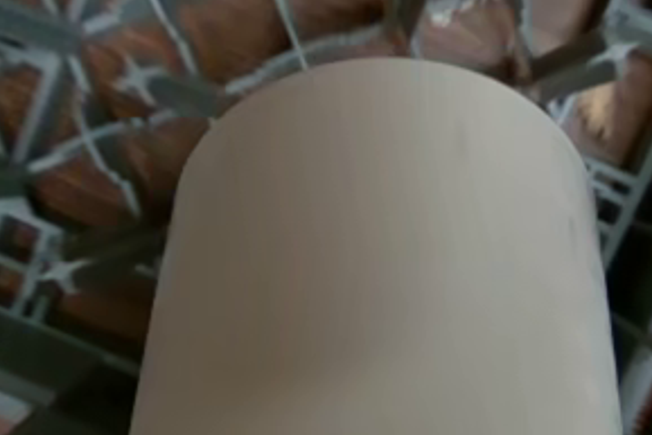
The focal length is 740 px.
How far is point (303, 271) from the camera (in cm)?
7.9
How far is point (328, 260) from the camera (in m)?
0.079
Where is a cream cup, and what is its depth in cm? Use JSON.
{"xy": [371, 325], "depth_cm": 7.5}
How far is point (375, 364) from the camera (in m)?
0.073
